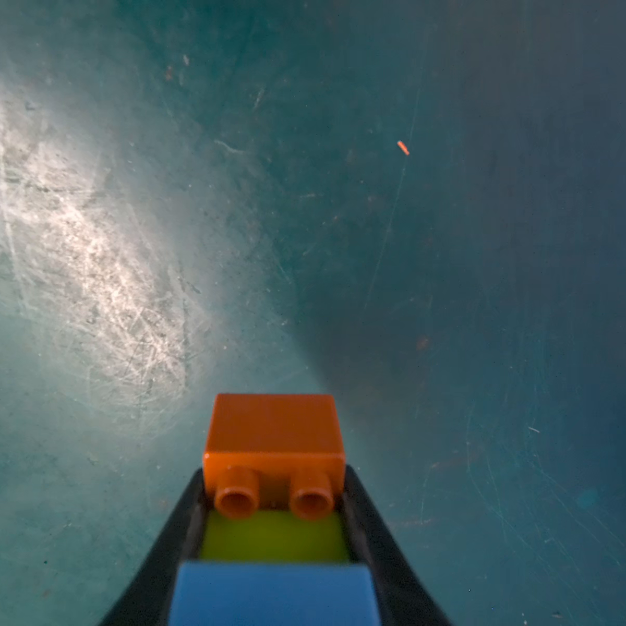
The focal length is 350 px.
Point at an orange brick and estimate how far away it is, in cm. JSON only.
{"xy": [275, 429], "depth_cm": 8.4}
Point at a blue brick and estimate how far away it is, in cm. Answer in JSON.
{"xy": [272, 593], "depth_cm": 5.8}
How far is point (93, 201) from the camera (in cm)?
12.8
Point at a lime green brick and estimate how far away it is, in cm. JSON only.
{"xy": [275, 536], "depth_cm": 7.7}
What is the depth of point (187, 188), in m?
0.129
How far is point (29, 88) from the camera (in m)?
0.116
